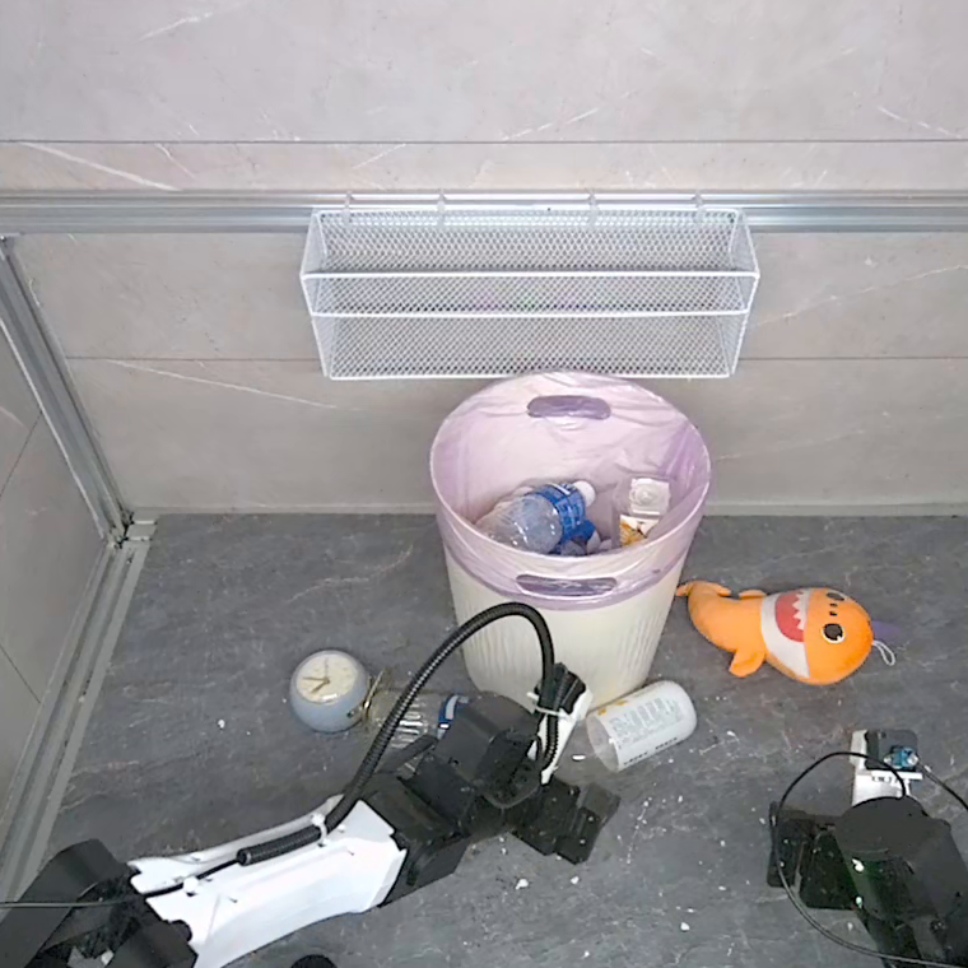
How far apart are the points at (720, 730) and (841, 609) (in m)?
0.19
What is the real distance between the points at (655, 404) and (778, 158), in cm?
26.4
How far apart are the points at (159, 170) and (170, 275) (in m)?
0.12
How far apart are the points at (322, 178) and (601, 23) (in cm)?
30.1
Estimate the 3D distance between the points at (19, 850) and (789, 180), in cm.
103.4
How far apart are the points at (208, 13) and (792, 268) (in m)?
0.61
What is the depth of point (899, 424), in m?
1.16
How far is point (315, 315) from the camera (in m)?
0.89
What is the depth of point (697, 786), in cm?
98.3
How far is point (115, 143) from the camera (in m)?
0.89
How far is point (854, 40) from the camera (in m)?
0.82
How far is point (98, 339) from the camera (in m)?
1.07
